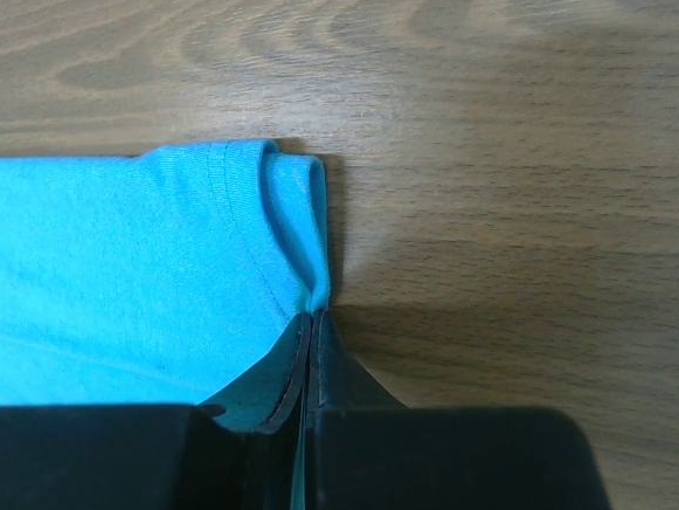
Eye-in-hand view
[INFO] the surface at (x=157, y=218) distance to camera: 6.3 inches.
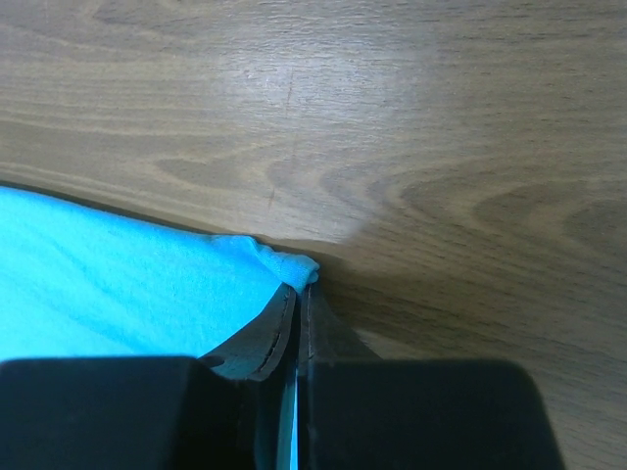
[INFO] the surface at (x=512, y=54) distance to camera: 3.9 inches.
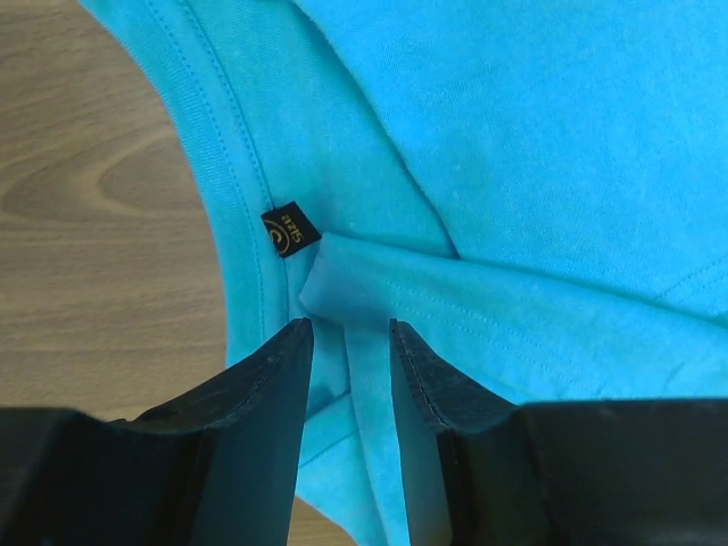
[INFO] the surface at (x=614, y=89) distance to camera: 5.1 inches.
